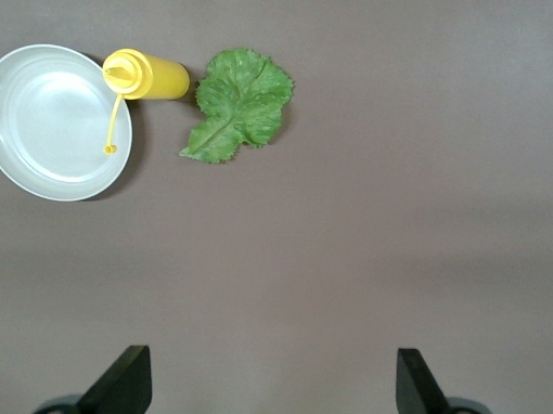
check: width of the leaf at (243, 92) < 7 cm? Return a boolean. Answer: false
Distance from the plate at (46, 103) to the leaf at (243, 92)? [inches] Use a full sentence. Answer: A string stretched from the leaf at (243, 92) to the plate at (46, 103) would measure 10.4 in.
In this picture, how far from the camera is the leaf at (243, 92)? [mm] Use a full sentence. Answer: The z-distance from the camera to the leaf at (243, 92) is 526 mm.
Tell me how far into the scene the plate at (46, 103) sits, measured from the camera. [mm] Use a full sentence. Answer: The plate at (46, 103) sits 546 mm from the camera.
